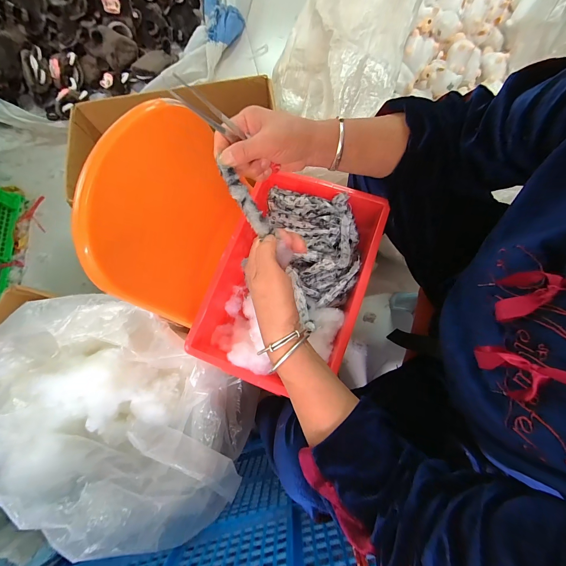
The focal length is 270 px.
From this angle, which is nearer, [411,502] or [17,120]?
[411,502]

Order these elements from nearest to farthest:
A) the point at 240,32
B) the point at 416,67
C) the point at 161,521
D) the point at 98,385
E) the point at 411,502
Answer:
the point at 411,502, the point at 161,521, the point at 98,385, the point at 416,67, the point at 240,32

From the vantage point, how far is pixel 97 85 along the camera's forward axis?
100.2 cm

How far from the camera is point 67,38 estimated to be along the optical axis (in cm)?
89.8

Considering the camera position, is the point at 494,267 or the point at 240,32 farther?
the point at 240,32

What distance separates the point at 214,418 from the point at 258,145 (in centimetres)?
43.6

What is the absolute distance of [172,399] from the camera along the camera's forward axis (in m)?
0.506

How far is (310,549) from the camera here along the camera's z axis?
1.116 ft

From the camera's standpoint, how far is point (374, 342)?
0.822 meters

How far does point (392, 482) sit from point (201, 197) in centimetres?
44.5

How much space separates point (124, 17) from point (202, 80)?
1.024 feet

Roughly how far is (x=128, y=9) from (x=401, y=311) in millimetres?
1409

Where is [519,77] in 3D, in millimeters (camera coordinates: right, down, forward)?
(258, -224, 293)

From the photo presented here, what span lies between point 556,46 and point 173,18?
1.313 m

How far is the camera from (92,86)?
1000mm

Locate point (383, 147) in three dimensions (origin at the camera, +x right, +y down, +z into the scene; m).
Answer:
(0.126, -0.172, 0.338)

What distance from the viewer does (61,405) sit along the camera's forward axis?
1.456ft

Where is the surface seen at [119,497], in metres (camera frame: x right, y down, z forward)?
(-0.221, 0.290, 0.362)

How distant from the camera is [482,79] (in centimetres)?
85.6

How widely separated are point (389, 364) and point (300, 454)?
590 millimetres

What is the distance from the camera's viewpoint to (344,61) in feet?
2.061

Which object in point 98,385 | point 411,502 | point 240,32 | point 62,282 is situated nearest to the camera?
point 411,502

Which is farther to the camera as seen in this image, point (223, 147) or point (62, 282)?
point (62, 282)
